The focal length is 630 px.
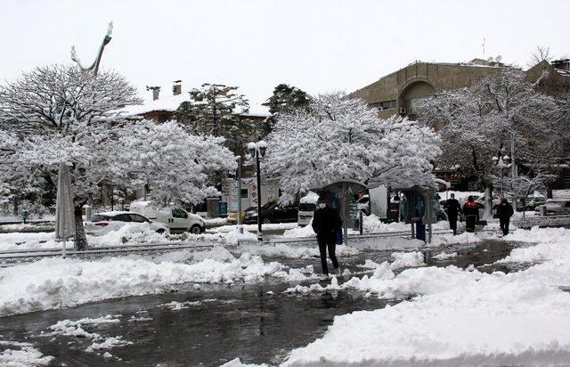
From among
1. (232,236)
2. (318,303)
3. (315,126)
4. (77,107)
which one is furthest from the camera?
(315,126)

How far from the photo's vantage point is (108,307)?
11273 mm

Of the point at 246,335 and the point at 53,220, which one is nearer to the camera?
the point at 246,335

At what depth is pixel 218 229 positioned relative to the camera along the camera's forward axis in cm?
3472

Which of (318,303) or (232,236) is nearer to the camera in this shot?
(318,303)

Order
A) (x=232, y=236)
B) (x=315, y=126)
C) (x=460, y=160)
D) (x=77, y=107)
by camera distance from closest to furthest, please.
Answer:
(x=77, y=107) < (x=232, y=236) < (x=315, y=126) < (x=460, y=160)

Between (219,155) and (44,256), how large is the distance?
8311mm

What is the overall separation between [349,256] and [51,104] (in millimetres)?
10397

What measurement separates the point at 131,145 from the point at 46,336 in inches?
464

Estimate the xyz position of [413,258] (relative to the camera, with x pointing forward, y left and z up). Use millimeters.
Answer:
(16656, -3409, -1994)

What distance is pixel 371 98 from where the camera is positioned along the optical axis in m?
72.5

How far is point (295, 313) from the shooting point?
1031 cm

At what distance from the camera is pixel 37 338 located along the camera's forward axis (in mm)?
8805

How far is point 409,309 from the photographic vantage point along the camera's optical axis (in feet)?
29.0

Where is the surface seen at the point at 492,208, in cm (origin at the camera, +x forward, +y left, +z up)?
(4319, -1428, -174)

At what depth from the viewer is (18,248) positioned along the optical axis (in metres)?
22.6

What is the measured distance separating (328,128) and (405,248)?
1199 centimetres

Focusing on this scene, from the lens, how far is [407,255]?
16750 mm

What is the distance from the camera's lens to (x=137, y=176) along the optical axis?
2155 cm

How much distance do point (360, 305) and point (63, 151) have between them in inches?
409

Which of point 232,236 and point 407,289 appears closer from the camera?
point 407,289

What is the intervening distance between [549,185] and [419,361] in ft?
163

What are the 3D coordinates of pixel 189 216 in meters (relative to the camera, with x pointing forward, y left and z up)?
(31.75, 4.83, -1.64)
